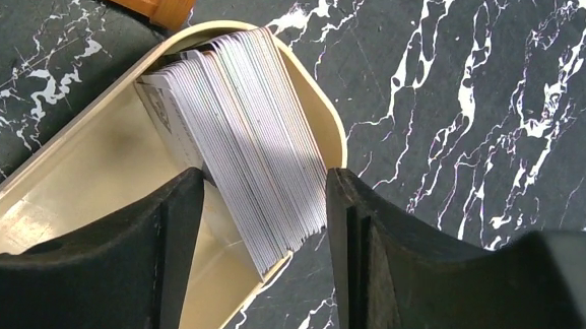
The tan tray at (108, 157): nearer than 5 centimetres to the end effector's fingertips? No.
